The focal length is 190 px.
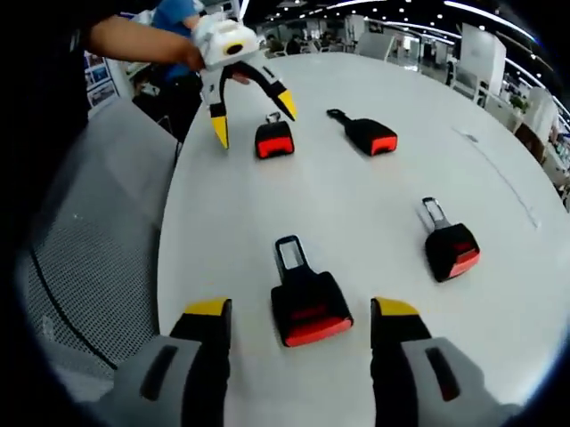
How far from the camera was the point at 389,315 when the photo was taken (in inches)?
3.15

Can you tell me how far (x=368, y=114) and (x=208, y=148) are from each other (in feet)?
0.995

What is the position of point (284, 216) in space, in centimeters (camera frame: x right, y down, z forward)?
(-0.8, -0.2, 18.7)

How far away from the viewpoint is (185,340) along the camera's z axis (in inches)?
2.32

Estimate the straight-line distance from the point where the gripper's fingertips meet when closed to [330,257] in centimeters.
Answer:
5.1

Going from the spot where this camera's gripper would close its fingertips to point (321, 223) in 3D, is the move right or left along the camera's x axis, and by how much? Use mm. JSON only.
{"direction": "right", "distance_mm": 23}

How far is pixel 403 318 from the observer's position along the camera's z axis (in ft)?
0.244

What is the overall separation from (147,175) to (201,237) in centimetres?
16.9

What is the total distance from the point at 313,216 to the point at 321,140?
0.138m

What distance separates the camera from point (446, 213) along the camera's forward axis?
0.535 ft

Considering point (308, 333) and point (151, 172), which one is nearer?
point (308, 333)

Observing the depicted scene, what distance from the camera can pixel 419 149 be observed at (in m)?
0.230

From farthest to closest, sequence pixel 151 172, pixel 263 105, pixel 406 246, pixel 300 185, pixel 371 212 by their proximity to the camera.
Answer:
pixel 263 105
pixel 151 172
pixel 300 185
pixel 371 212
pixel 406 246

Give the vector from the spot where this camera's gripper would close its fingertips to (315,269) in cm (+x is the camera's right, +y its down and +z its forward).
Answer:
(1.5, -1.9, 2.7)

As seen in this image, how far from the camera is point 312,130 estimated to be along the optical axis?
0.912ft

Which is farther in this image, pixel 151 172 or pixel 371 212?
pixel 151 172

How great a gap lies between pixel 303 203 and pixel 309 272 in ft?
0.265

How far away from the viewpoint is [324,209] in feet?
0.609

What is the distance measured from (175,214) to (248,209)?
0.106 m

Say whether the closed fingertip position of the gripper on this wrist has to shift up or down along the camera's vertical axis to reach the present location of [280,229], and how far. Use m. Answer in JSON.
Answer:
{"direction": "up", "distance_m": 0.051}

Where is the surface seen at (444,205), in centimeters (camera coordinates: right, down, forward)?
(17.9, -1.4, 16.9)

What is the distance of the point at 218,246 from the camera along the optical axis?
0.577ft

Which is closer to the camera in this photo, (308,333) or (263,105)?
(308,333)

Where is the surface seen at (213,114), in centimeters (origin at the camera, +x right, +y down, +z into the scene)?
(-11.2, -14.7, 21.9)

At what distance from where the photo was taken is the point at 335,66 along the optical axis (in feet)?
2.125

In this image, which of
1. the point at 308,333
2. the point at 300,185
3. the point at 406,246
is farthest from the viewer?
the point at 300,185

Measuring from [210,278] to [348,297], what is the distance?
0.123 m
